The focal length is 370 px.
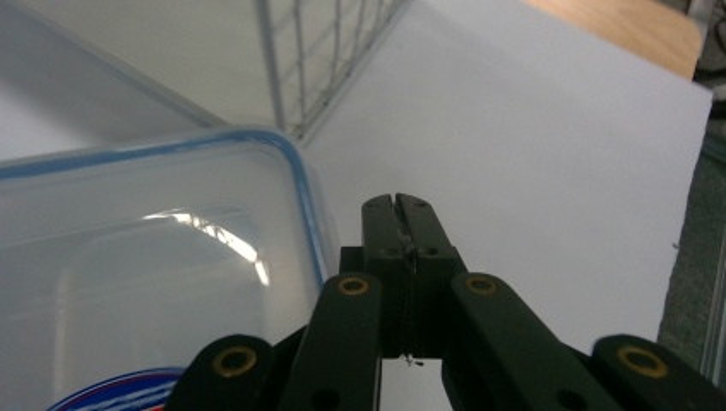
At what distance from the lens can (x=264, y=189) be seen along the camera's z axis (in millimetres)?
199

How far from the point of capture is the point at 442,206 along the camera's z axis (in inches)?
8.31

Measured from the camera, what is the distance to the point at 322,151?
0.693 feet

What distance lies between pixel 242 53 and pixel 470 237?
16.3 centimetres

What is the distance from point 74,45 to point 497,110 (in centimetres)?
25.4

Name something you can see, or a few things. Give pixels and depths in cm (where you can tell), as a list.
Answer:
- container (154, 257): 18.1 cm
- wire basket (317, 59)

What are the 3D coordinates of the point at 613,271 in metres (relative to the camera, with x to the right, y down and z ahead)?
(0.144, 0.038, 0.212)

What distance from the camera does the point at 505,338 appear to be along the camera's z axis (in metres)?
0.057

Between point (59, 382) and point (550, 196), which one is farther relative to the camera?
point (550, 196)

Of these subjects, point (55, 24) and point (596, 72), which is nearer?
point (55, 24)

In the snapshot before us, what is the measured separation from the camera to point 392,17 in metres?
0.249

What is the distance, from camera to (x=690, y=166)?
0.799 feet

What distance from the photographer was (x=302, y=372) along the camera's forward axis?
51 millimetres

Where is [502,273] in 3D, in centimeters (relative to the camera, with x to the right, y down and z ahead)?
(7.7, 3.7, 20.3)

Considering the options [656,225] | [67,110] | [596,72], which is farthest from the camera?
[596,72]

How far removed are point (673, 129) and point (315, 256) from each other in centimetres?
25.6

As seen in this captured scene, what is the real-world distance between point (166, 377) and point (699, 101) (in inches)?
14.67

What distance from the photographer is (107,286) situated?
0.572ft
